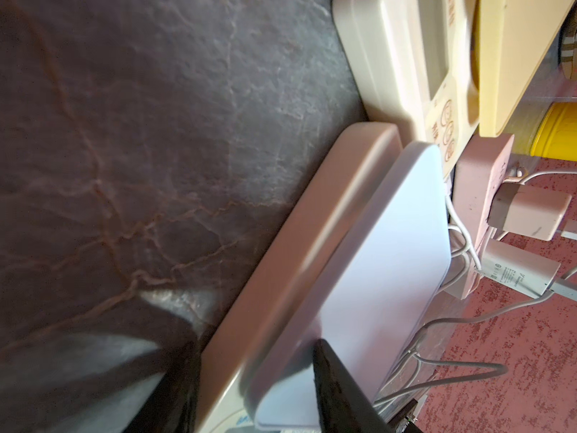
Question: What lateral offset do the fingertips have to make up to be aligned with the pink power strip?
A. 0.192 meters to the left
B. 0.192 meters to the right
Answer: B

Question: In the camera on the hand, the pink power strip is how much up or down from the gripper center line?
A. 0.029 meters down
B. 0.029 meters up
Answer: B

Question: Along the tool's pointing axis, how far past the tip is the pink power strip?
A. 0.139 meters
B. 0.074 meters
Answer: A

